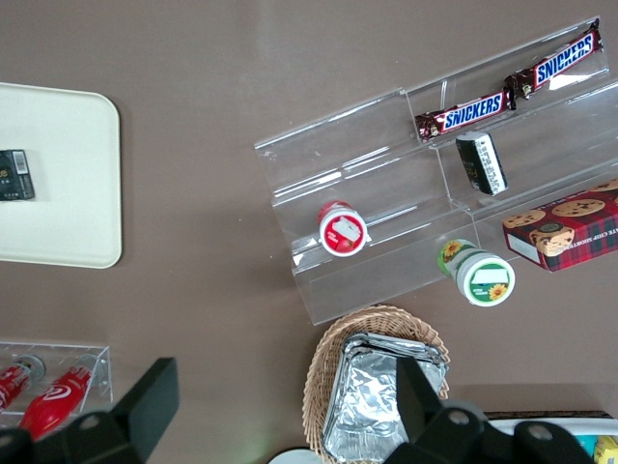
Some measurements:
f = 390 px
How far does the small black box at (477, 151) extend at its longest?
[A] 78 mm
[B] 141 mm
A
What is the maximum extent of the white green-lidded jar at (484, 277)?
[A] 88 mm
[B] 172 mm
A
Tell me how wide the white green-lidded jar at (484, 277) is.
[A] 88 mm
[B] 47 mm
B
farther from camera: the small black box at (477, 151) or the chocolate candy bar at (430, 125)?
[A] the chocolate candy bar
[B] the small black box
A
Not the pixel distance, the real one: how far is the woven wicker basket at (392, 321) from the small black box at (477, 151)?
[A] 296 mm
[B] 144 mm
A
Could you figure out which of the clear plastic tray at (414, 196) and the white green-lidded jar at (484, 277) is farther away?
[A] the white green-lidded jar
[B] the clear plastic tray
B
